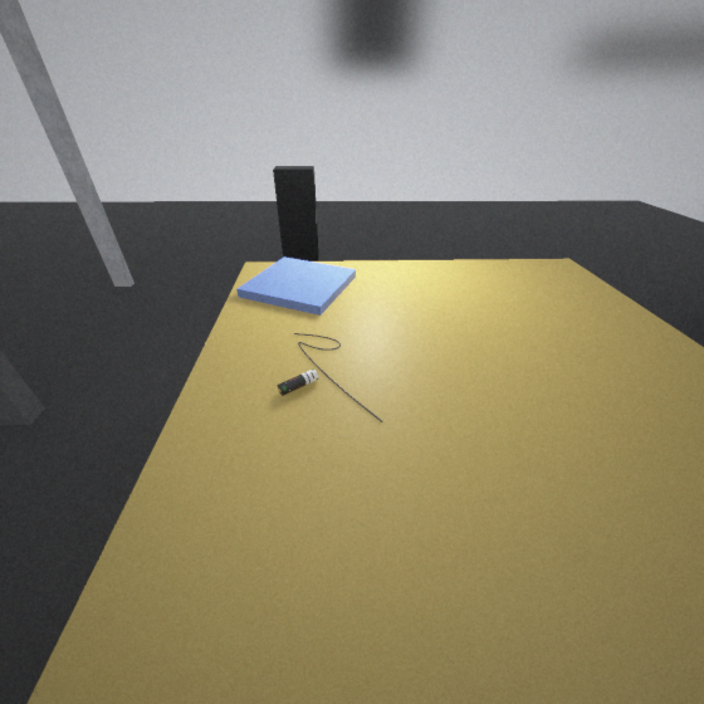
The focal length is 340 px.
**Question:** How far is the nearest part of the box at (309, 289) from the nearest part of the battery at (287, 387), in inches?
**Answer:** 8.3 in

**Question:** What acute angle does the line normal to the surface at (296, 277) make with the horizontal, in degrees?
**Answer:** 90°

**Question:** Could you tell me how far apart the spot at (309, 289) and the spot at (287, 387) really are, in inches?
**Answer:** 13.6 in

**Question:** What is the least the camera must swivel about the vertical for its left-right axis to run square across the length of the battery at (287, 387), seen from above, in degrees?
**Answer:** 53°

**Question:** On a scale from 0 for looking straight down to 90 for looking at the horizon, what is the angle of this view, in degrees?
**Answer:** 53°

